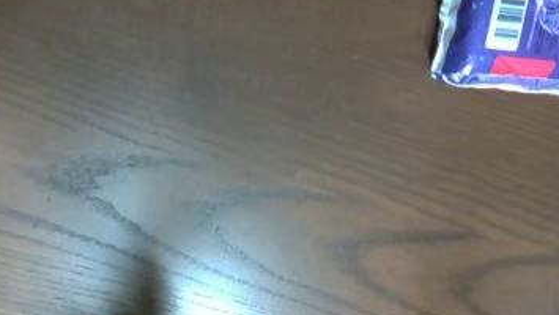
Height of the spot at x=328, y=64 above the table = 0 inches
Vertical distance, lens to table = 14 inches
